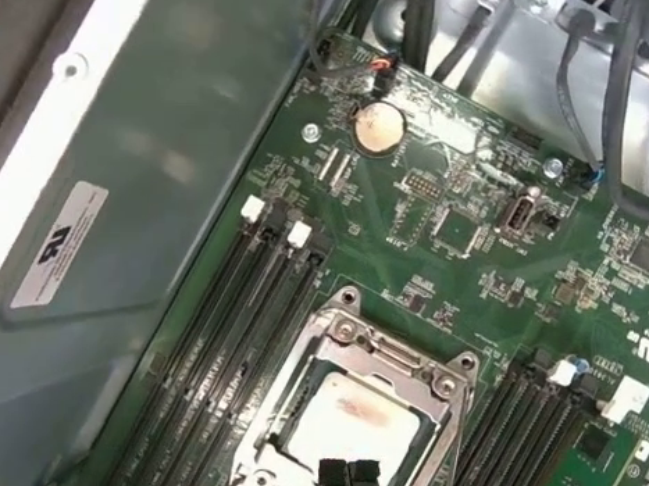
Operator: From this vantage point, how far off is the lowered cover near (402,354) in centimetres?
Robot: about 21.9cm
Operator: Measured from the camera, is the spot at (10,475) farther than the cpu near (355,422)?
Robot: nope
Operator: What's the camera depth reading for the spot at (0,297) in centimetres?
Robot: about 10.5cm
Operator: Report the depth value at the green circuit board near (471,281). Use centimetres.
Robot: about 22.7cm
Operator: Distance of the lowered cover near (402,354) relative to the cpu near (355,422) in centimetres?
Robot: about 3.3cm
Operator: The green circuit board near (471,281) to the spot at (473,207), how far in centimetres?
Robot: about 3.0cm
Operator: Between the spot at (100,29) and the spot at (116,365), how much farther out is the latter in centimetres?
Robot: about 12.8cm
